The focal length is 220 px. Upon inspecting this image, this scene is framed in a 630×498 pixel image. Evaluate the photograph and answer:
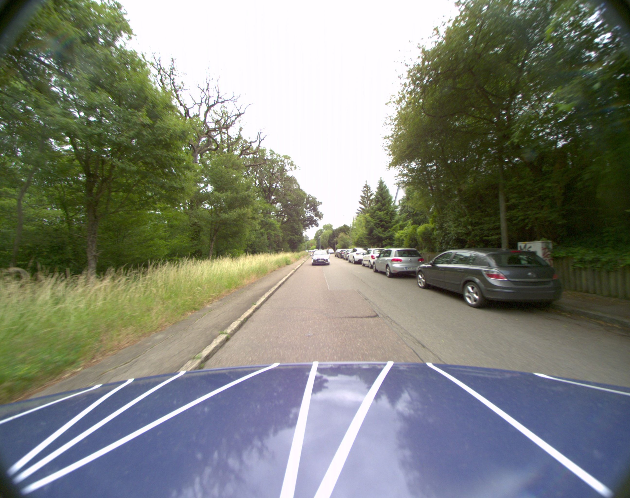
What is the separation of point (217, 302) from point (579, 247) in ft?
37.3

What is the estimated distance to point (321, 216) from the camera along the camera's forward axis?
64241 mm

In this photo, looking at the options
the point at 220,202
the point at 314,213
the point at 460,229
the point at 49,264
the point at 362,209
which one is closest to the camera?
the point at 49,264

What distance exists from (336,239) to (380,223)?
47.6 metres

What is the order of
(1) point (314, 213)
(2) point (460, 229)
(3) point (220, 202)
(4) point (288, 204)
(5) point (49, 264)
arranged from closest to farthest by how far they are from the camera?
(5) point (49, 264), (2) point (460, 229), (3) point (220, 202), (4) point (288, 204), (1) point (314, 213)

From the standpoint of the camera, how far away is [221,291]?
735 centimetres

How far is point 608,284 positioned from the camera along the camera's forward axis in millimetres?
5308

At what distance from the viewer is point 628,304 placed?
197 inches

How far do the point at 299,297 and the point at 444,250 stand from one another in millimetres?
9440

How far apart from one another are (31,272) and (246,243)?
1887 centimetres

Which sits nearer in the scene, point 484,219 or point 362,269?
point 484,219

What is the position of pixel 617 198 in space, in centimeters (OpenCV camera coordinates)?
(924, -163, 678)

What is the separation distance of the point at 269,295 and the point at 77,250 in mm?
7009

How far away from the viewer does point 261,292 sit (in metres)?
8.41

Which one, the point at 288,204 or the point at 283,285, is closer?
the point at 283,285

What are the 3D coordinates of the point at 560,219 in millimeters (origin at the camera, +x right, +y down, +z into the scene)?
(7906, -1037, 7158)

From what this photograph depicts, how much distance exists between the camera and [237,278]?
1000 centimetres

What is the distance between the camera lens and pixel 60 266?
7609 millimetres

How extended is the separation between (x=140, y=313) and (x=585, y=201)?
13.4m

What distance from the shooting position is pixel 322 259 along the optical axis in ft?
71.0

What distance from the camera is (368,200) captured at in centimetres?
5357

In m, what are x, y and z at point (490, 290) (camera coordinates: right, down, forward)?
(3.79, 0.84, 4.83)

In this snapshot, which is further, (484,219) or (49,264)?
(484,219)
